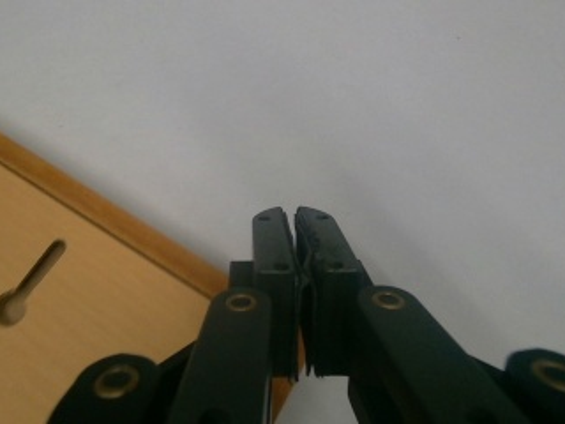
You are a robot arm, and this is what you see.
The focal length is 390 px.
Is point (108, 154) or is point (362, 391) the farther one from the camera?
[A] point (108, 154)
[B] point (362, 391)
A
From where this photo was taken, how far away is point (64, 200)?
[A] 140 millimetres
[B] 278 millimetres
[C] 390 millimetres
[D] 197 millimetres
A
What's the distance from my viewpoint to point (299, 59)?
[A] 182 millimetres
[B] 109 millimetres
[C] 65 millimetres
A
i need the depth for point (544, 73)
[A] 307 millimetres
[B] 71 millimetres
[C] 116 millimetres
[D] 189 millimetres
D
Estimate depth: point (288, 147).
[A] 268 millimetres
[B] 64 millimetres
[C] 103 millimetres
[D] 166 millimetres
D
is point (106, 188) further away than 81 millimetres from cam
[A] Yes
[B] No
A
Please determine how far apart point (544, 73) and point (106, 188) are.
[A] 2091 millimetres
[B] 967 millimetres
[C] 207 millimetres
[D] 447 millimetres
C
